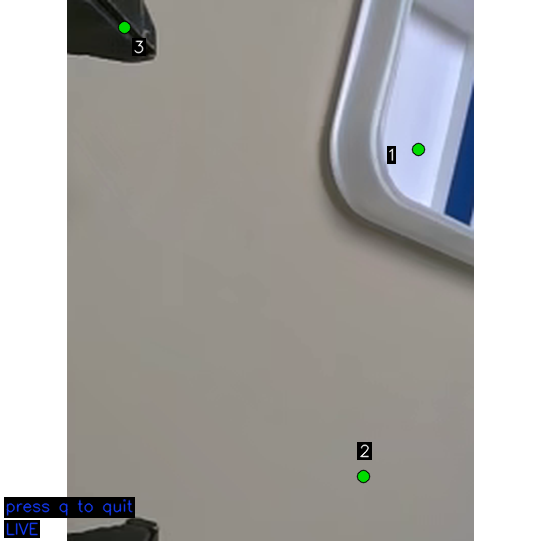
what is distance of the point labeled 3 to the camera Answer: 107 millimeters.
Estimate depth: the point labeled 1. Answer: 217 millimeters.
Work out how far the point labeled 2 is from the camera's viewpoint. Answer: 199 millimeters.
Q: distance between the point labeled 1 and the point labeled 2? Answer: 85 millimeters.
